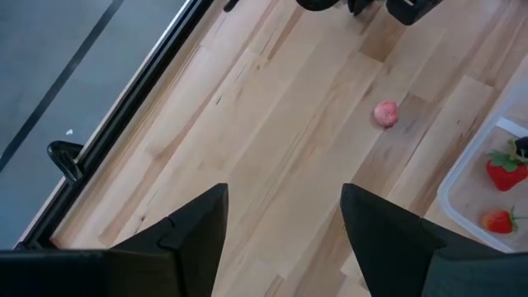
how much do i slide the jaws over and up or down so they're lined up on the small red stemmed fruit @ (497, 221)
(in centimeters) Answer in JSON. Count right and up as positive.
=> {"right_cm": 23.3, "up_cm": -10.9}
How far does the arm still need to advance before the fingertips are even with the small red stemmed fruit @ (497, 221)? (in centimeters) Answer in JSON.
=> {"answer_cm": 14.0}
